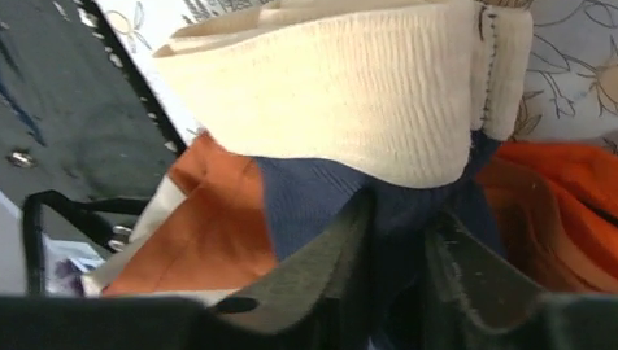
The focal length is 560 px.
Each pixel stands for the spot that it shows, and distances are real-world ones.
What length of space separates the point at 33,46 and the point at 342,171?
12.7 centimetres

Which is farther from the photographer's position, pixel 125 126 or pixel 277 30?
pixel 125 126

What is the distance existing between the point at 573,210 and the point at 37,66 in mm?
188

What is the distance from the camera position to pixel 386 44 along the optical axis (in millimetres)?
109

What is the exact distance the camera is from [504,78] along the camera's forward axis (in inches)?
4.78

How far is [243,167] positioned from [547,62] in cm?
10.6

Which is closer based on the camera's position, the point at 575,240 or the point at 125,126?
the point at 575,240

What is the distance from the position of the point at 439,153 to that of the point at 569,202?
0.06 meters

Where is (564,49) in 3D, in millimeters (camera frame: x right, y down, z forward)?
(64, -31, 131)

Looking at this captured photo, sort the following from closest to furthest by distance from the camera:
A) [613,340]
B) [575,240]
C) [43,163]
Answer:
[613,340]
[575,240]
[43,163]

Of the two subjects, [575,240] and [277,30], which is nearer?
[277,30]

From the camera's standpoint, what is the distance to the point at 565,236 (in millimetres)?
151

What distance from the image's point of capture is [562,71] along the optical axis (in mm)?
136

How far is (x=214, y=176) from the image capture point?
0.20m

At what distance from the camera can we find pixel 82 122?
230 mm

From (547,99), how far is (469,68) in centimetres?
4.3

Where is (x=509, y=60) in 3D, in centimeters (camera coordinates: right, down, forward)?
(4.5, -2.6, 11.9)

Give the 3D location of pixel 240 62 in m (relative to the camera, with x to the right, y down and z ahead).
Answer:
(-0.015, -0.026, 0.132)

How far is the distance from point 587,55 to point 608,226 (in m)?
0.05

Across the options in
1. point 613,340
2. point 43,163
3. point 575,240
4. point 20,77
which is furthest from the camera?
point 43,163

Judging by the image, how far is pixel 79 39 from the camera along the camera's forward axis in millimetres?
194

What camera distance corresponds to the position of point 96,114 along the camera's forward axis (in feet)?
0.73

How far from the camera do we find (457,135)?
118 millimetres
